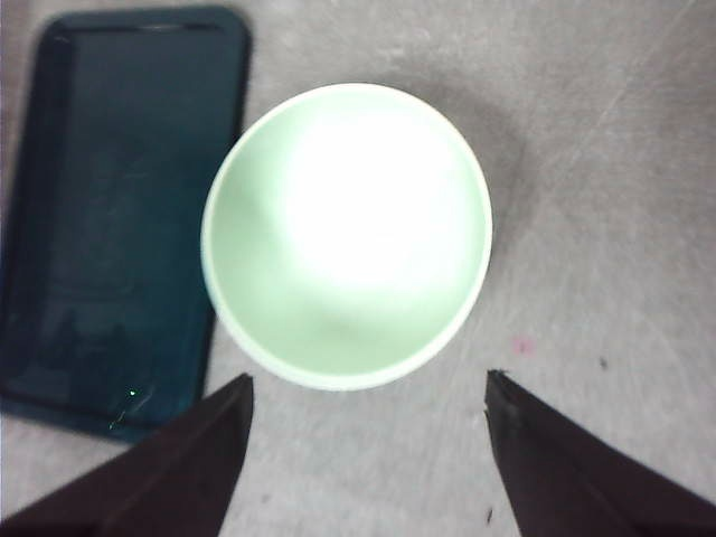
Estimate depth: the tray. 0.32 m.
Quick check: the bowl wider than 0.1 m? Yes.
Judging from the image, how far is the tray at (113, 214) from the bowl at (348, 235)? 0.15 m.
